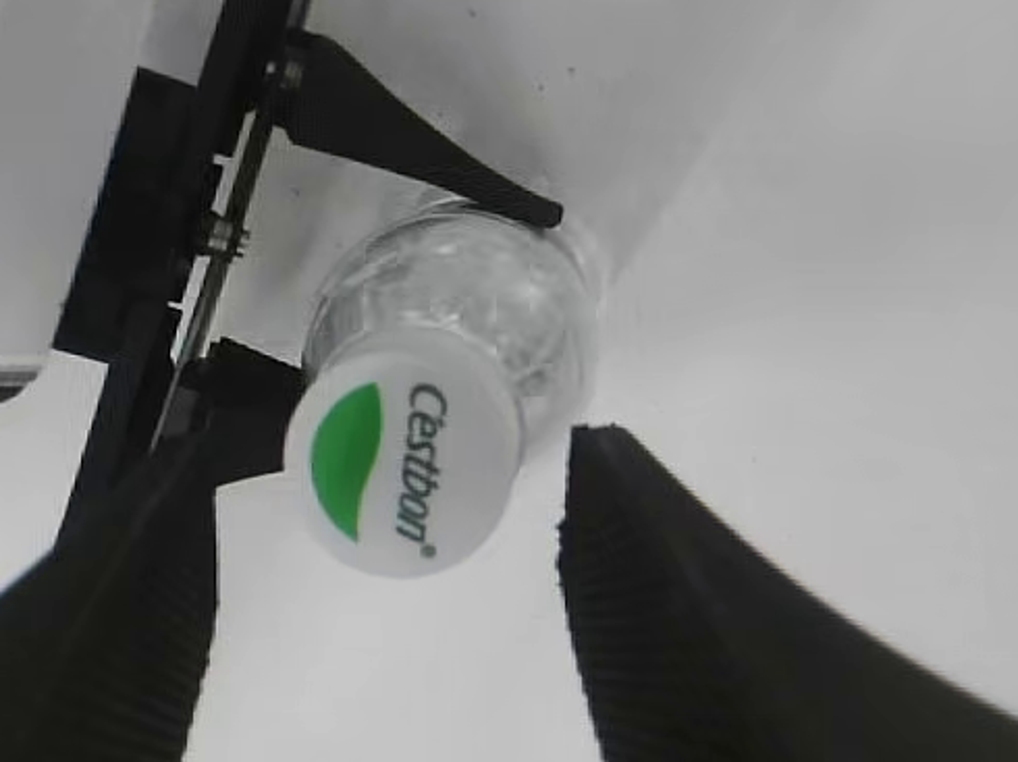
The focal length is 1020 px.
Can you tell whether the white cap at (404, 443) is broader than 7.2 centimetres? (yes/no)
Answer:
No
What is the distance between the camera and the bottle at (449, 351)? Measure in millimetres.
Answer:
Approximately 134 millimetres
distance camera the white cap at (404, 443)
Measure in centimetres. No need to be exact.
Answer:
Approximately 13 centimetres
